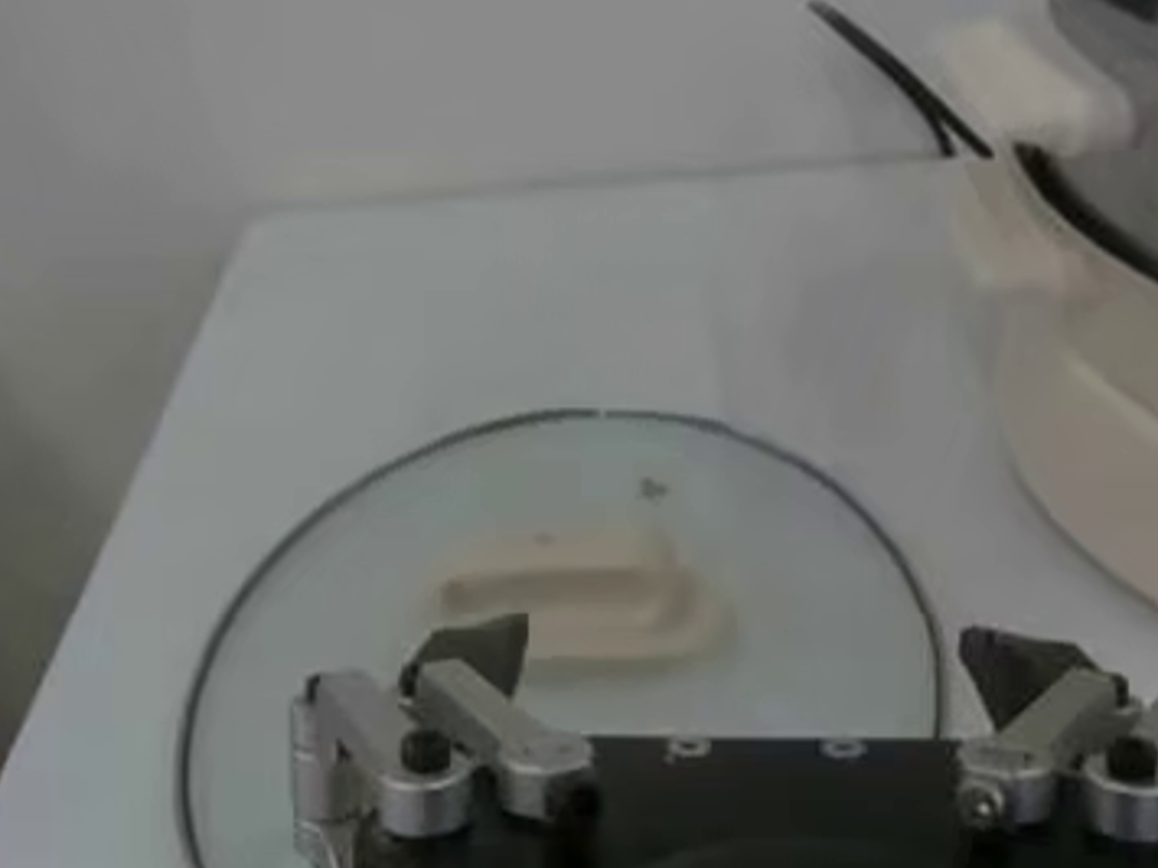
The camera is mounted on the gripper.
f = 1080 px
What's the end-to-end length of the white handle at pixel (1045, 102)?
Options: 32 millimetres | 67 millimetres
67 millimetres
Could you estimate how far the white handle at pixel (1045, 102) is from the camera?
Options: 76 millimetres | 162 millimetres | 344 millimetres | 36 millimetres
344 millimetres
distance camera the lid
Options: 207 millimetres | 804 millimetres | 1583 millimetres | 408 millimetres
408 millimetres
